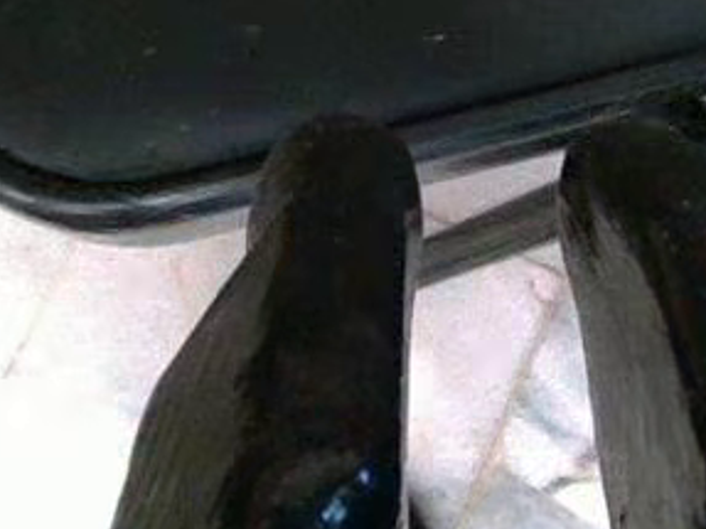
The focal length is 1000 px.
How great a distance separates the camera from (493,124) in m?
0.27

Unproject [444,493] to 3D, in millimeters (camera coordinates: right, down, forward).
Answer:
(61, 148, 660)

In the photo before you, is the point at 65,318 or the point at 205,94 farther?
the point at 65,318

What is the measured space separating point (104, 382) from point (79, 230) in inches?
16.50

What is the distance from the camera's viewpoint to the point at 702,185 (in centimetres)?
7.7

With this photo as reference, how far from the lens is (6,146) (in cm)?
27.6

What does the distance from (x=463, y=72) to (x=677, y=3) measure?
2.65 inches

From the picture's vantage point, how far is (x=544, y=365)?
66.2 cm

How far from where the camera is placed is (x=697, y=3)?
0.914ft

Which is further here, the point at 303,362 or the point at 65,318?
the point at 65,318

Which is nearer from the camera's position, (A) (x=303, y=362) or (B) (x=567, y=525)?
(A) (x=303, y=362)

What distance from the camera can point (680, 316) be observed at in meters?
0.07

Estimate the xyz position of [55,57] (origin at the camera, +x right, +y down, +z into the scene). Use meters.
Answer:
(-0.084, -0.059, 0.278)

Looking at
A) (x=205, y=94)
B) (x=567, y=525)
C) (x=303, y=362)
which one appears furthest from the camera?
(x=567, y=525)

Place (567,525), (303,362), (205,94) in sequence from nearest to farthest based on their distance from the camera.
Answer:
(303,362), (205,94), (567,525)

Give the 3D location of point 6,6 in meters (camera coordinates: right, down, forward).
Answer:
(-0.099, -0.074, 0.280)

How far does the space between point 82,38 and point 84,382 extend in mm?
436

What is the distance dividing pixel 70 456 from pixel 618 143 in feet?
2.10

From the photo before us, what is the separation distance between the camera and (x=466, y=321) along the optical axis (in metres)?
0.67

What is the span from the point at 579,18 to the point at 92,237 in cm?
15.1

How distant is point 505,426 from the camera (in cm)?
66.0

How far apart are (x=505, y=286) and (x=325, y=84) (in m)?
0.41

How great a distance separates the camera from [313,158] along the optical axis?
8.7 cm
